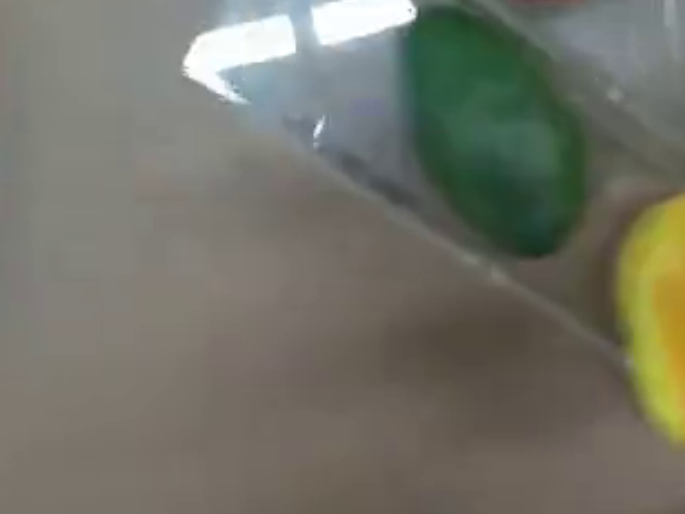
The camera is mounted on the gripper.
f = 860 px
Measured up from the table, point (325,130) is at 0.00 m.
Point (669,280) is 0.08 m above the table.
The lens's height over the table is 0.38 m.
